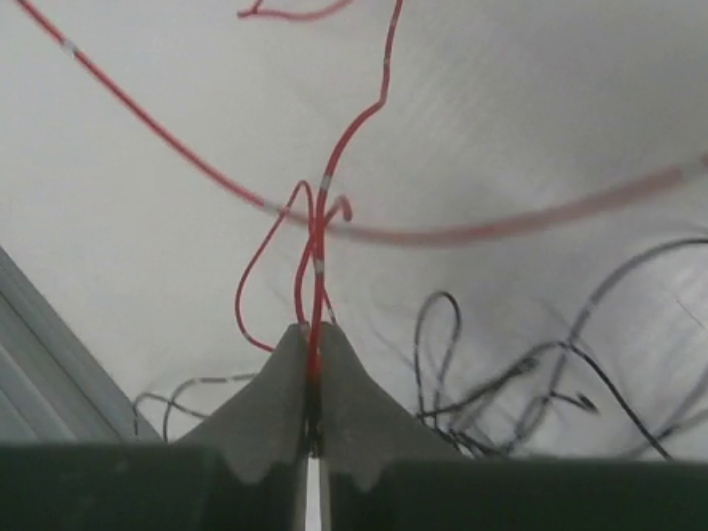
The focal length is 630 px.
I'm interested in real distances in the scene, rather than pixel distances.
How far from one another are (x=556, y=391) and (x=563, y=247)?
0.044m

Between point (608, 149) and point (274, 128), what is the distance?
11.0 cm

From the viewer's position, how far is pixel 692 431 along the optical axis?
18.2cm

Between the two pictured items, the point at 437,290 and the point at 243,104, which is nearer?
the point at 437,290

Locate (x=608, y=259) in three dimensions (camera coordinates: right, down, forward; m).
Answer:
(0.074, -0.002, 0.186)

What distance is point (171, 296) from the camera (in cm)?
24.7

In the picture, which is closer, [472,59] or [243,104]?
[472,59]

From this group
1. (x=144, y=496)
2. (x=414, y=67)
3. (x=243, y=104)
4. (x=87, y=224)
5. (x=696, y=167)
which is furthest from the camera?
(x=87, y=224)

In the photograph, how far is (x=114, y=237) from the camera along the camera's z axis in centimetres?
25.6

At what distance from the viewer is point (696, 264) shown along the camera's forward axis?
0.585 ft

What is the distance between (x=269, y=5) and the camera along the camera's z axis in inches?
8.66

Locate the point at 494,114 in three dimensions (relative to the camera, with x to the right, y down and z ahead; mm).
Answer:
(43, -46, 195)

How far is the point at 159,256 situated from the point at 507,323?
0.138 meters

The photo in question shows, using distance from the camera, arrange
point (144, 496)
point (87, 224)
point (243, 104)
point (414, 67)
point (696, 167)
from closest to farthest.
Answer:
point (144, 496) → point (696, 167) → point (414, 67) → point (243, 104) → point (87, 224)

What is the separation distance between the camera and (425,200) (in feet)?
0.672

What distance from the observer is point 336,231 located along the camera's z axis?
0.218 metres

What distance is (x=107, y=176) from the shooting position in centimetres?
25.5

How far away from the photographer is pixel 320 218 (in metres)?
0.219

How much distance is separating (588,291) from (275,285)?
0.348 feet

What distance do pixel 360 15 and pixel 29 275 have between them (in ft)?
0.618

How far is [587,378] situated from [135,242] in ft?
0.581

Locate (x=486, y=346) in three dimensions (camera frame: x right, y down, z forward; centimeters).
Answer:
(4.2, 2.6, 20.2)

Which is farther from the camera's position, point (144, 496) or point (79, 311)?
point (79, 311)
